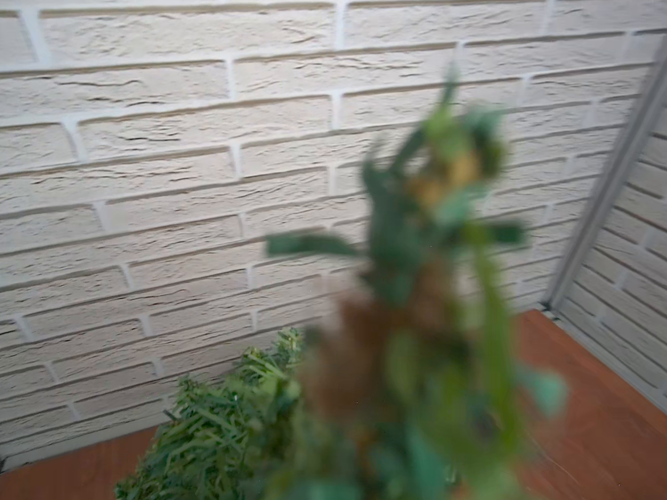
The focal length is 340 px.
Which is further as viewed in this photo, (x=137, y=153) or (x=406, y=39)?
(x=406, y=39)

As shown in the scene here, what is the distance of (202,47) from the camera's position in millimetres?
360

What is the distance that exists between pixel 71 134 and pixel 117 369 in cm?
36.6

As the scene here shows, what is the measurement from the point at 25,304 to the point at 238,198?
31.9 cm

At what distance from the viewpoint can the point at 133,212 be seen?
0.420m

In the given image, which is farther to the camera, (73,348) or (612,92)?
(612,92)

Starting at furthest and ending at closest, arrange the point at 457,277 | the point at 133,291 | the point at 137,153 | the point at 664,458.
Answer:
the point at 664,458 → the point at 133,291 → the point at 137,153 → the point at 457,277

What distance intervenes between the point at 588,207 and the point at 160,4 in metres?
0.854

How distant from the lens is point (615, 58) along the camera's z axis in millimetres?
607

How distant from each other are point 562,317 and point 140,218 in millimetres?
945

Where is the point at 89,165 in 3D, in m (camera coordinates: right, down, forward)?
(-0.287, -0.093, 0.372)

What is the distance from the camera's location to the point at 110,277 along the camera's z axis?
0.451 metres

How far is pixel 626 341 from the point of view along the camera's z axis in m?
0.771

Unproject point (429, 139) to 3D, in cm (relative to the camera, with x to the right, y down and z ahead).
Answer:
(2.8, -3.1, 10.6)

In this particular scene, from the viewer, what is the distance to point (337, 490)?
71 mm

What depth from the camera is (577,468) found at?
596 millimetres

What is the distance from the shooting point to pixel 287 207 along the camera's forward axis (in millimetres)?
510
